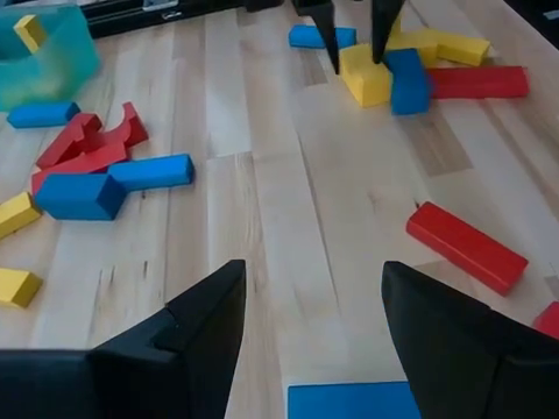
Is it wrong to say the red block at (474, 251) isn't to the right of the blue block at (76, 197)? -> yes
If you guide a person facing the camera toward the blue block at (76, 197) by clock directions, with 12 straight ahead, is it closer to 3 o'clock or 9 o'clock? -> 3 o'clock
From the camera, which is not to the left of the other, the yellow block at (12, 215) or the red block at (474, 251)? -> the red block
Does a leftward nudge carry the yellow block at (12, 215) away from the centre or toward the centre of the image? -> away from the centre
